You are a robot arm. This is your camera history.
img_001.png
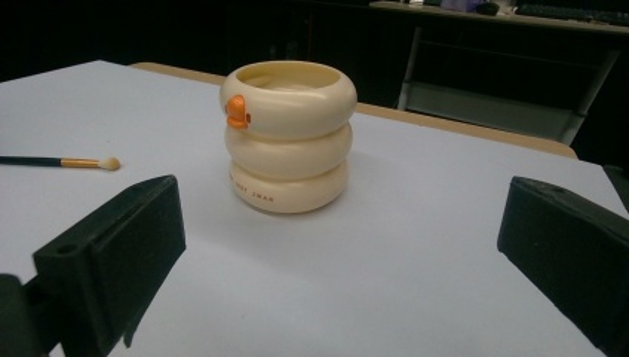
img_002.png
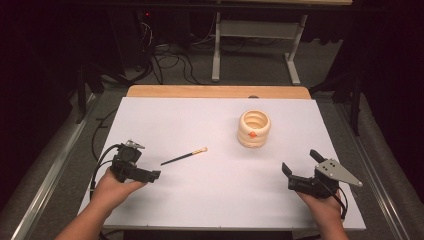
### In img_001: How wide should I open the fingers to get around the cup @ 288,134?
~9.6cm

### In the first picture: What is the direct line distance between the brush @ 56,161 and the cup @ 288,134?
~24.1cm

